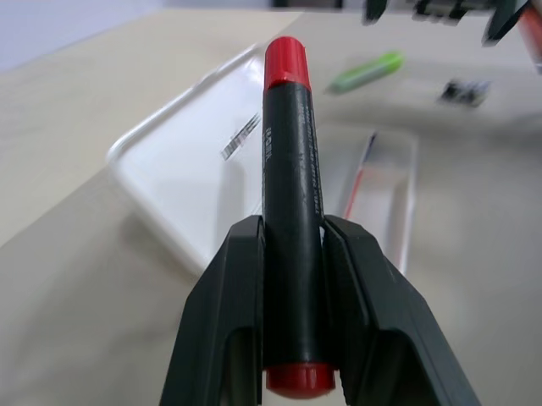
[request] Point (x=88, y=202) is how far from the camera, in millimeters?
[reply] 254 millimeters
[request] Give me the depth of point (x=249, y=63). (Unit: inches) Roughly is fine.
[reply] 9 inches
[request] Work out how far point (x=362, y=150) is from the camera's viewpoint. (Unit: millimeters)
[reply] 271 millimeters
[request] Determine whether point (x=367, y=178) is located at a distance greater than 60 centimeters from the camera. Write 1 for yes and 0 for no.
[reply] 0
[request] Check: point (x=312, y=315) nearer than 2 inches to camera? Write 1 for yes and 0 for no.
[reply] 0
